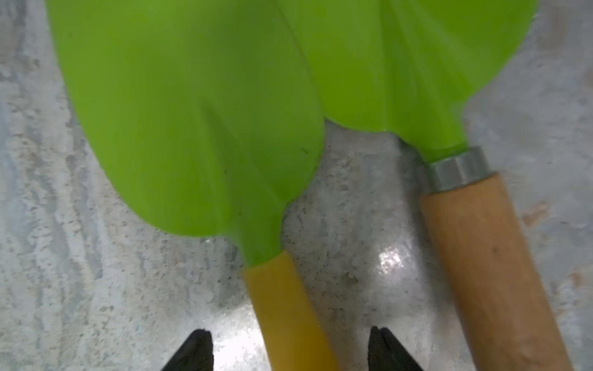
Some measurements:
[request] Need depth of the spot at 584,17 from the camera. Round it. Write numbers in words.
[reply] nine centimetres
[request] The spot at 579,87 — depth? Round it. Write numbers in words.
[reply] nine centimetres
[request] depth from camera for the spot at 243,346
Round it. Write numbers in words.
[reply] ten centimetres
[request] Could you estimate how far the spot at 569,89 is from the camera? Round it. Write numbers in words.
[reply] nine centimetres
